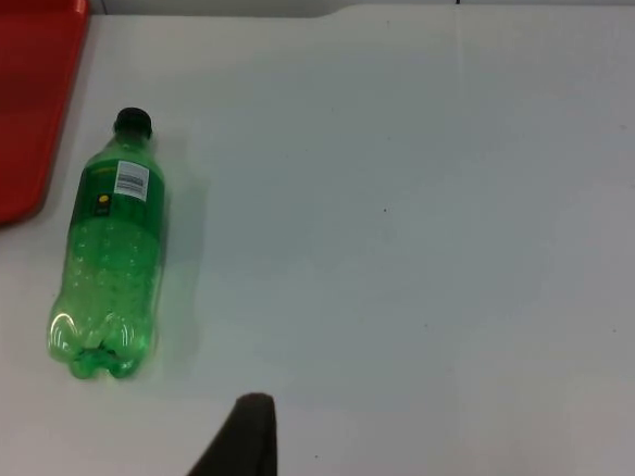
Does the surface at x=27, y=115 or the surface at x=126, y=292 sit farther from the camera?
surface at x=27, y=115

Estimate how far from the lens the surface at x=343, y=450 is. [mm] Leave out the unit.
403

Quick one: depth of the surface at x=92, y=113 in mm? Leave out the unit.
626

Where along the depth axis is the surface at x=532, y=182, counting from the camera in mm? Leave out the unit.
551

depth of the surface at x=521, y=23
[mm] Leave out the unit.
705

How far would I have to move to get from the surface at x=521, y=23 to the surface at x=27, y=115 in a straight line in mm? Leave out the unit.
501

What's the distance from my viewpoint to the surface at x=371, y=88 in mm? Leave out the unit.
640

